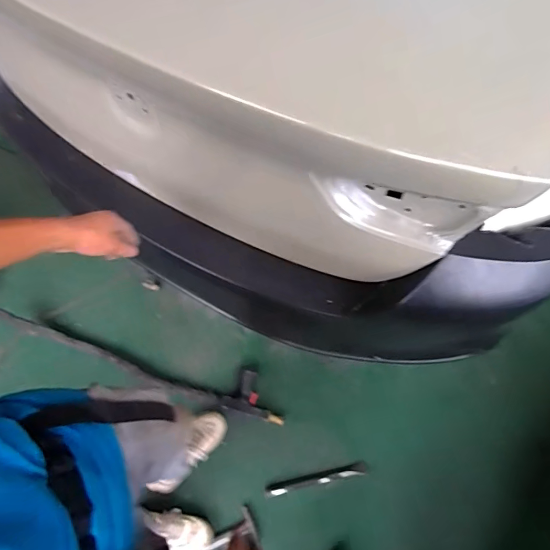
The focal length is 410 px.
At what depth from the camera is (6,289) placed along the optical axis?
149.6cm

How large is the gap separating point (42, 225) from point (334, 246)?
0.447m

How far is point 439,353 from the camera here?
3.254 feet

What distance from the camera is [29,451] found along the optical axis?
390 mm

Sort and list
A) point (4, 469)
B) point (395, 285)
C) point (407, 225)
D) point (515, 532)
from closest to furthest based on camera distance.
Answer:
point (4, 469) < point (407, 225) < point (395, 285) < point (515, 532)

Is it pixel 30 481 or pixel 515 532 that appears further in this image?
pixel 515 532

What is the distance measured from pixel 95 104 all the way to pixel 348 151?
1.706 feet

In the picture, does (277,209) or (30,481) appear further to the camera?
(277,209)

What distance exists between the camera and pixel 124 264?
149.2 centimetres

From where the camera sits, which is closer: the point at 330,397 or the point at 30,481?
the point at 30,481

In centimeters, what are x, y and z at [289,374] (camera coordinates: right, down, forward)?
(5.0, 34.1, 140.9)

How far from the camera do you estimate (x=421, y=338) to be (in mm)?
863

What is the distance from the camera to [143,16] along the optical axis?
0.773m

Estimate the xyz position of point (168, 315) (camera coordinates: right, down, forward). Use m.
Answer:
(-0.385, 0.147, 1.487)

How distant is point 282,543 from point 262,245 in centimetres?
90.8

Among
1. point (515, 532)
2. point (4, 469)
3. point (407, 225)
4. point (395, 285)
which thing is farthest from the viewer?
point (515, 532)

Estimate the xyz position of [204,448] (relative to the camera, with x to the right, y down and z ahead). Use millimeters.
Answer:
(-214, 526, 1245)

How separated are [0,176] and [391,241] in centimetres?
194.0

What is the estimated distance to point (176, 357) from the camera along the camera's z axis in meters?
1.421

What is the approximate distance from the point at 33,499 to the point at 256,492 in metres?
1.016

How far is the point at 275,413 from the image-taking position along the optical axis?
1.342 m

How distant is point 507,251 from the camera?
65.9 cm

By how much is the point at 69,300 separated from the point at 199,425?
2.212 feet
